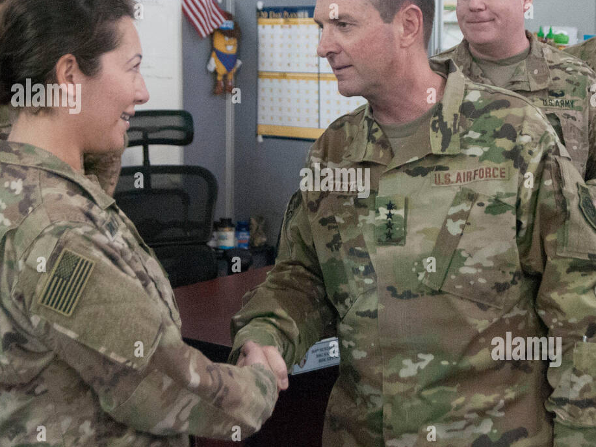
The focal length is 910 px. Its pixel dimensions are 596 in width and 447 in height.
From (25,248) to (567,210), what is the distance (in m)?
0.90

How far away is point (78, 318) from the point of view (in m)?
1.23

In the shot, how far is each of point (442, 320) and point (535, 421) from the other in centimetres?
24

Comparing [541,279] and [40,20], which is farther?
[541,279]

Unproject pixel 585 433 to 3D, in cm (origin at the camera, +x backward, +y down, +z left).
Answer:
(-155, 36, -49)

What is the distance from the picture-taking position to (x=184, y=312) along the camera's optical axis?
276 centimetres

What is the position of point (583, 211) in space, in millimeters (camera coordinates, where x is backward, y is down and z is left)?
(-1582, -21, -501)

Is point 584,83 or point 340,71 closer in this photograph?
point 340,71

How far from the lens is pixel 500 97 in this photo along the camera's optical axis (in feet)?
5.56

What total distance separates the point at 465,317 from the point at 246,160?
3.13 m

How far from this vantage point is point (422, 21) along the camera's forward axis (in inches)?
66.6

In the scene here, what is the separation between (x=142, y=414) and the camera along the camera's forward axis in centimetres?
129

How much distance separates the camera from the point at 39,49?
1.31 meters

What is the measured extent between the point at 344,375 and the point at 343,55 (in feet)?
1.98

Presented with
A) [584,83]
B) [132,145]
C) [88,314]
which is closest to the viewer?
[88,314]

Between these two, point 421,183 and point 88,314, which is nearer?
point 88,314

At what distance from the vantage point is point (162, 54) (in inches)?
173

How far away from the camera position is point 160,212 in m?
3.80

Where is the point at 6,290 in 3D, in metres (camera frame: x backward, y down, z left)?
(-1.27, 0.09, 0.40)

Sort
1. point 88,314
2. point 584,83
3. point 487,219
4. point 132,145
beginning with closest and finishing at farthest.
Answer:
1. point 88,314
2. point 487,219
3. point 584,83
4. point 132,145

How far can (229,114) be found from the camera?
467cm

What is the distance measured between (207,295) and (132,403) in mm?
1684

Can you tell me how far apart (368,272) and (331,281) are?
9 centimetres
